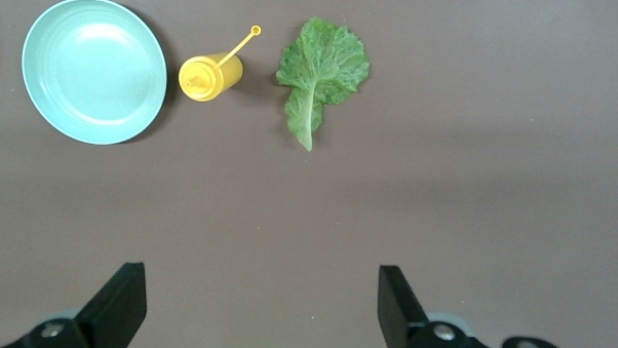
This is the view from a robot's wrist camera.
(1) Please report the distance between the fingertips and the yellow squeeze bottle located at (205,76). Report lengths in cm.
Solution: 27.7 centimetres
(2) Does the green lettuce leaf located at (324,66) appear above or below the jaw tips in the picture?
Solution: above
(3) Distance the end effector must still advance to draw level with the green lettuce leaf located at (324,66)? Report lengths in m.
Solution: 0.381 metres
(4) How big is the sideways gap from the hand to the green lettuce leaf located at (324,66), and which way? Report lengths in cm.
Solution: right by 5.8 centimetres
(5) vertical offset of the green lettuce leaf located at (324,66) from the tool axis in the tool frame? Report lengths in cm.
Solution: up by 10.1 centimetres
